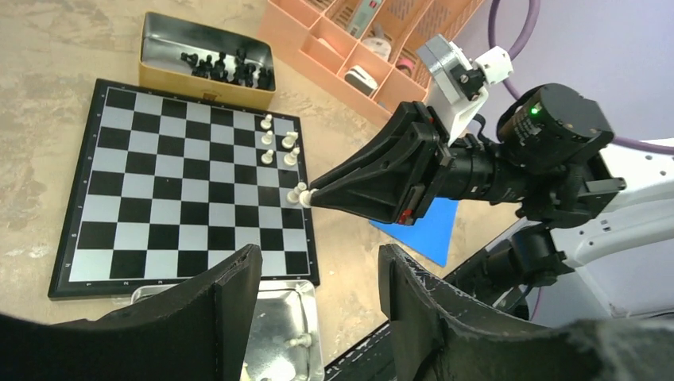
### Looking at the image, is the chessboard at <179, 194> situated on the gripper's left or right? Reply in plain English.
Aligning the TCP with the chessboard at <179, 194> requires a shift to the left.

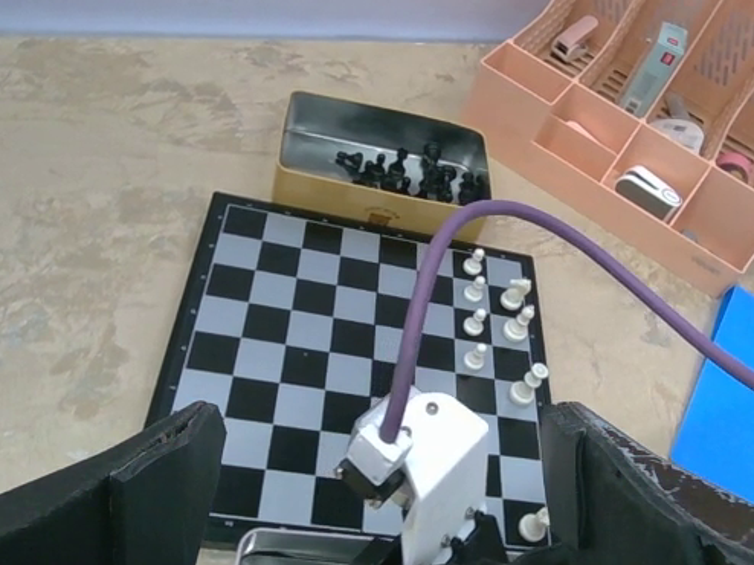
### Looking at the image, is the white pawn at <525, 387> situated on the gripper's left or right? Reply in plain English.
Aligning the TCP with the white pawn at <525, 387> requires a shift to the right.

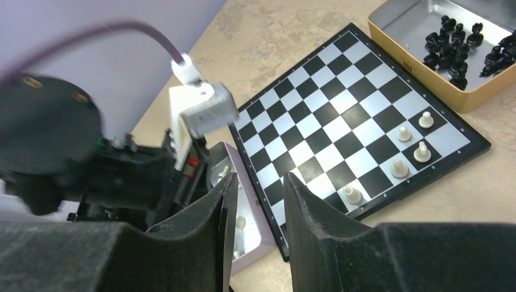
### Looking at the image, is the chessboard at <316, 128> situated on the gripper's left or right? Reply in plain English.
Aligning the TCP with the chessboard at <316, 128> requires a shift to the right.

